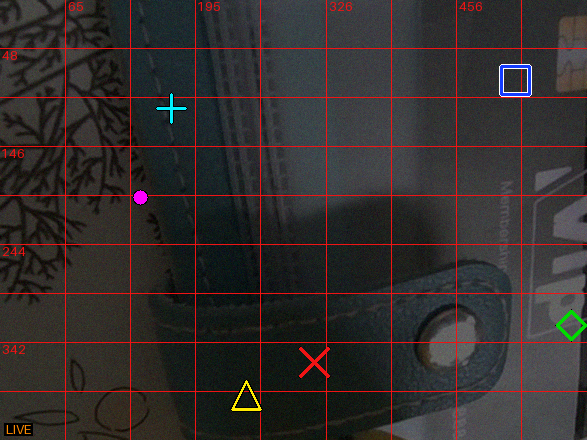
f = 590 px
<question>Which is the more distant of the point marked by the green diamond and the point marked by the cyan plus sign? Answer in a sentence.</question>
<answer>It's the point marked by the green diamond.</answer>
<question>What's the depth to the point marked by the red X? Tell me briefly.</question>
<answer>0.073m from the camera.</answer>
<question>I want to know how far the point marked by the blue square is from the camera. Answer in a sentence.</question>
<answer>I'd estimate 0.086m.</answer>
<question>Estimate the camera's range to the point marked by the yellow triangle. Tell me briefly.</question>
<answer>About 0.074m from the camera.</answer>
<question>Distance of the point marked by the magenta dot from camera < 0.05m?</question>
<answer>No.</answer>
